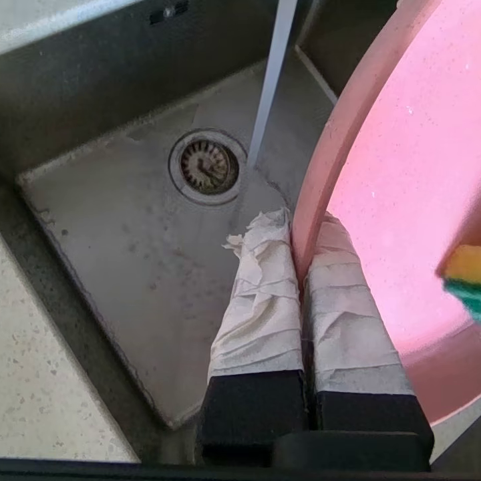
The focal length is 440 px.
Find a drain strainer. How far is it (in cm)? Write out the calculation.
Location: (208, 155)
Opposite edges: (170, 159), (239, 173)
Size in the image = √((239 - 170)² + (173 - 159)²) = 70 px
True size ≈ 9.7 cm
Depth = focal length × true size / size in the image = 440 × 9.7 / 70 = 61.0 cm
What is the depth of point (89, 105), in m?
0.512
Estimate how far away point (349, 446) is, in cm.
6.6
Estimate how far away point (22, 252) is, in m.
0.366
